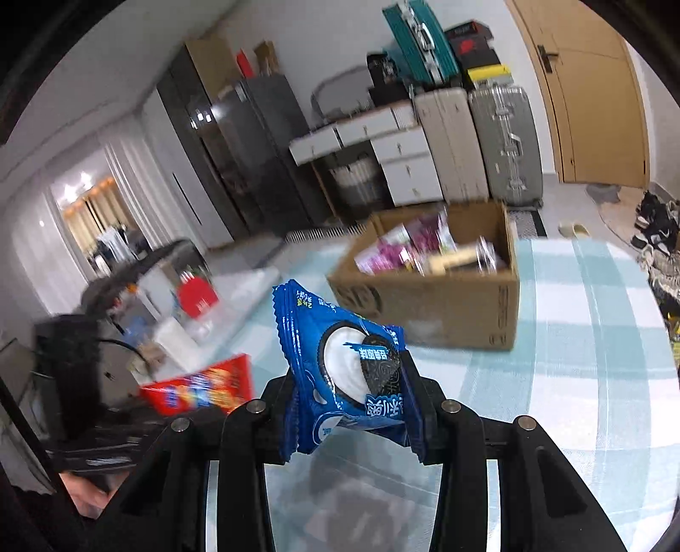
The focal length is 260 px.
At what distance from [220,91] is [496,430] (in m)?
3.23

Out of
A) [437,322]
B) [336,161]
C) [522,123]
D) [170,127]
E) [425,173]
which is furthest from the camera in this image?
[170,127]

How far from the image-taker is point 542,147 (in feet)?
4.59

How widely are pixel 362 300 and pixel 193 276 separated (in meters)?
0.87

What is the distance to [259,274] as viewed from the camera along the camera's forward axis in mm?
1001

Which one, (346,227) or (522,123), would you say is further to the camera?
(346,227)

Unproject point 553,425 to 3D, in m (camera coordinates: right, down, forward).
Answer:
(0.195, 0.127, 0.172)

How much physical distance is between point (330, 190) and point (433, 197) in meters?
0.99

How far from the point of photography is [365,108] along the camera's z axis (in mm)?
1633

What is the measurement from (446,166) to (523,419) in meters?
1.75

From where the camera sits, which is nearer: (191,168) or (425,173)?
(425,173)

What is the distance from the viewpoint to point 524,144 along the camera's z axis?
1.10 m

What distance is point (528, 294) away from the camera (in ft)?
1.01

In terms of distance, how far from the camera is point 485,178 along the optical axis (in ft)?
4.56

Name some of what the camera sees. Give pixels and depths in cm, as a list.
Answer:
- purple packets [408,246]: 32.7 cm
- box [442,293]: 24.4 cm
- blue cookie packet [349,365]: 10.3 cm

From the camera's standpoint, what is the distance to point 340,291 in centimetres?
31.0

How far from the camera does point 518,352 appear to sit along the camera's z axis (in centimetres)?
25.3

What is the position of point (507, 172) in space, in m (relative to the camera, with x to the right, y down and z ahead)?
(0.958, -0.750, 1.271)
